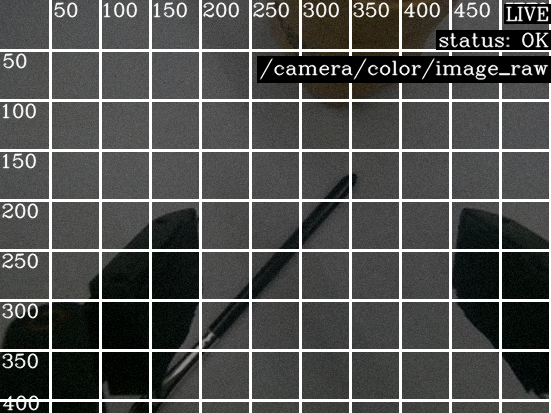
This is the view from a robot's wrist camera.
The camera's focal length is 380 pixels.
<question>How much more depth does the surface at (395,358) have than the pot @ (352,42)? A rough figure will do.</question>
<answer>about 3 cm</answer>
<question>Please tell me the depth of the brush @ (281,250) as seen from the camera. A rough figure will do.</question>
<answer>about 19 cm</answer>
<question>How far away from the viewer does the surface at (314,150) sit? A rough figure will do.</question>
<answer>about 20 cm</answer>
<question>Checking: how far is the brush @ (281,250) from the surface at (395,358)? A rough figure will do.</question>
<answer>about 8 cm</answer>
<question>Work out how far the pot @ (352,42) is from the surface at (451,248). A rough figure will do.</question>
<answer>about 12 cm</answer>
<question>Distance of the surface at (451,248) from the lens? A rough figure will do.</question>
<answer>about 19 cm</answer>
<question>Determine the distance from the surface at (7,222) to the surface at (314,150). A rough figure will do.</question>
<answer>about 15 cm</answer>
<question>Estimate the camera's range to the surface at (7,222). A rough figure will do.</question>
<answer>about 19 cm</answer>
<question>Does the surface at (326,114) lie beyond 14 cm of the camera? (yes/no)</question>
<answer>yes</answer>
